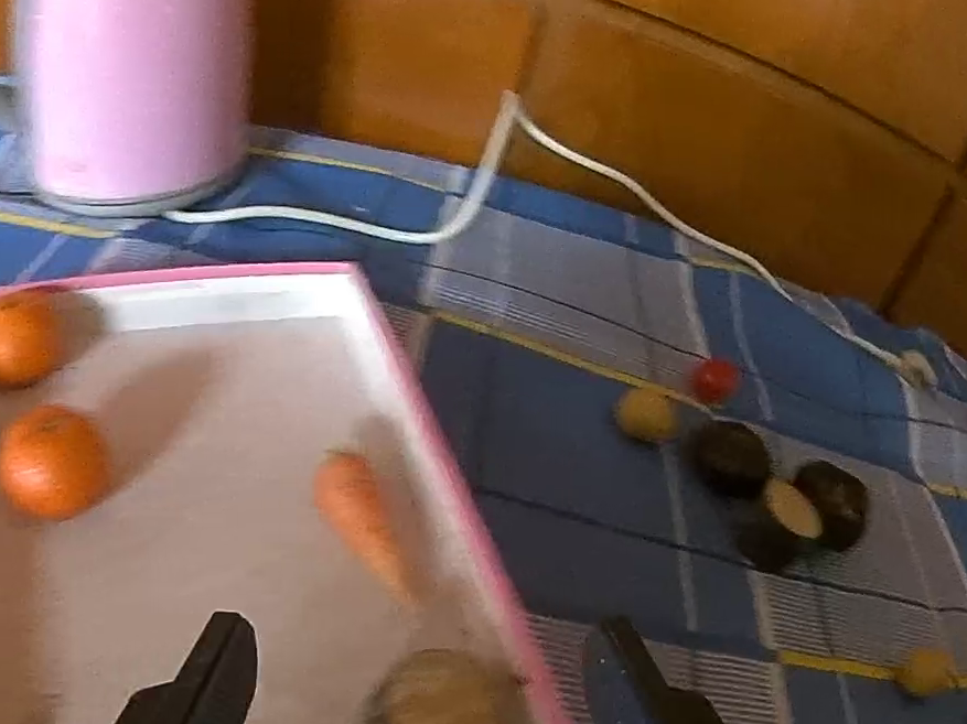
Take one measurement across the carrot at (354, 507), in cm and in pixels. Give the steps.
True span ~ 5.9 cm
Opposite edges: (326, 455), (407, 603)
Span in pixels = sqrt((407 - 326)**2 + (603 - 455)**2) = 169 px
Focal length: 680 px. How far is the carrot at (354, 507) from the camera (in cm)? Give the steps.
Depth = focal length * true span / span in pixels = 680 * 5.9 / 169 = 23.7 cm
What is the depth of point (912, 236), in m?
0.48
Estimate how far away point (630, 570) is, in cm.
26.2
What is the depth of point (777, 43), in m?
0.40
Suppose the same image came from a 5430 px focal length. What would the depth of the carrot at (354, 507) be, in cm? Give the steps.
Depth = focal length * true span / span in pixels = 5430 * 5.9 / 169 = 189.6 cm
